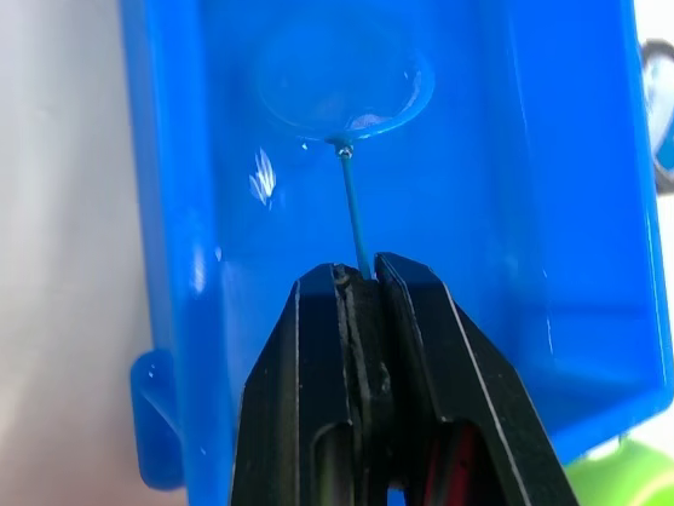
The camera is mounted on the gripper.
Query: How far into the scene is pixel (33, 234), counting from the camera?
1) 439 mm 2) 260 mm 3) 154 mm 4) 741 mm
Result: 3)
Query: Any idea how far pixel (433, 350) is from pixel (11, 11)?
1) 178 mm 2) 440 mm 3) 114 mm 4) 280 mm
Result: 1)
Query: If I drew a straight line from pixel (180, 345) to pixel (45, 219), how long would it be?
1) 94 mm 2) 46 mm 3) 389 mm 4) 191 mm
Result: 1)
Query: Determine whether pixel (180, 345) is positioned farther from the camera than pixel (11, 11).
1) Yes 2) No
Result: 2)
Query: Depth to pixel (38, 453), please.
1) 246 mm 2) 151 mm
Result: 2)
Query: If I'm looking through this camera, how far away is pixel (353, 348)?
1) 154 mm 2) 102 mm 3) 68 mm
Result: 3)
